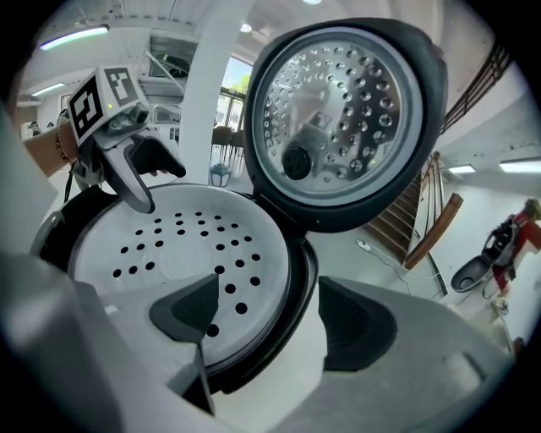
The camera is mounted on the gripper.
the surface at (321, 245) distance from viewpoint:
128.5 cm.
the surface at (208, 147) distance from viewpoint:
100.6 cm.
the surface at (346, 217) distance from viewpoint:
12.3 cm.
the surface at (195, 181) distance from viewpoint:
112.6 cm.
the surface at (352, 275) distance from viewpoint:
102.4 cm.
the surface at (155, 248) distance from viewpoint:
13.3 cm.
